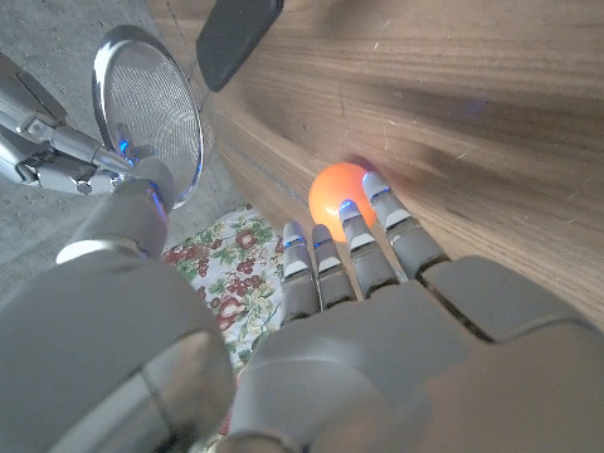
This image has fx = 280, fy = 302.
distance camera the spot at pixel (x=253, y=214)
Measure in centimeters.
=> Somewhere near 102.3 centimeters.
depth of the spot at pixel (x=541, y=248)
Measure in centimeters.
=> Approximately 16.4 centimeters.
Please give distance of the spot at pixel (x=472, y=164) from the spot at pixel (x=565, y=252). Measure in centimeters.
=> Roughly 7.3 centimeters in a straight line.
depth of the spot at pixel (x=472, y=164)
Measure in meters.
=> The depth is 0.179 meters.
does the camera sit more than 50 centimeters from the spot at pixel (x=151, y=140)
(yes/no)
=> no
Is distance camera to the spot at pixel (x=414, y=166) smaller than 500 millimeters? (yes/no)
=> yes
